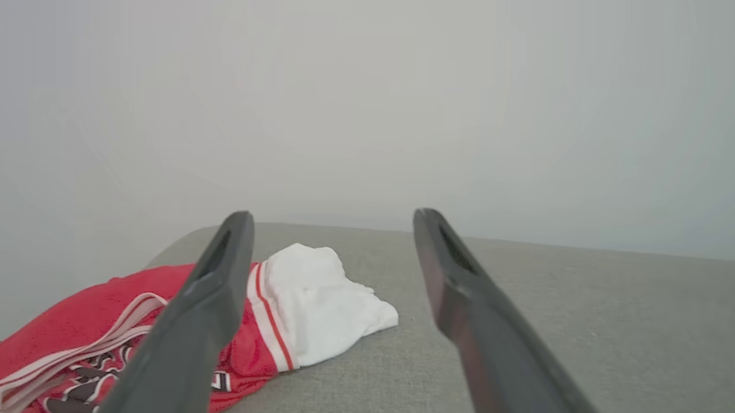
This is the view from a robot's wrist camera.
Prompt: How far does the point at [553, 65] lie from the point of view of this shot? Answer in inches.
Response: around 22.6 inches

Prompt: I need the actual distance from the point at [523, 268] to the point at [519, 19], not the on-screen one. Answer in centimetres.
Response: around 34.0 centimetres

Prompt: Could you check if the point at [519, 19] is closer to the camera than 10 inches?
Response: no

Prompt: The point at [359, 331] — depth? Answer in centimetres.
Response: around 34.8 centimetres

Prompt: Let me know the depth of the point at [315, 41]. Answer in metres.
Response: around 0.578 metres

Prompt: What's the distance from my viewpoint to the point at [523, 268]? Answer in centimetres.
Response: around 45.5 centimetres

